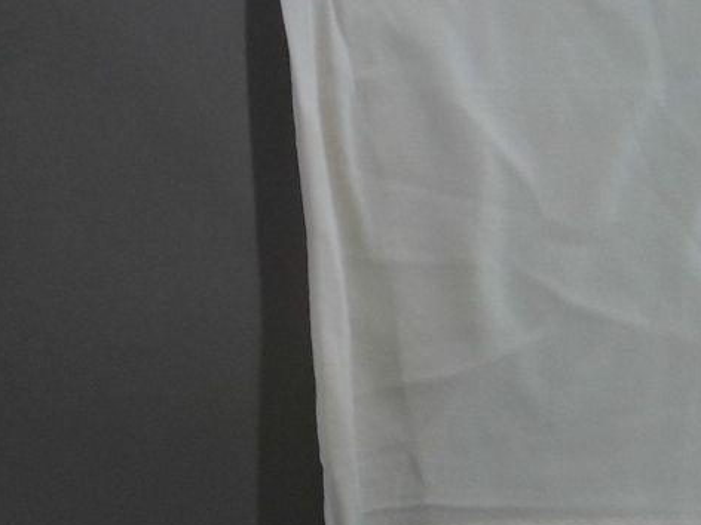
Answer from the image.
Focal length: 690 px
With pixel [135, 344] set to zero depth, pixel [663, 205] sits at 3.4cm.
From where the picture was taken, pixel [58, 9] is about 16.9cm away.
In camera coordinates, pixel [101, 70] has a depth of 17.2cm.
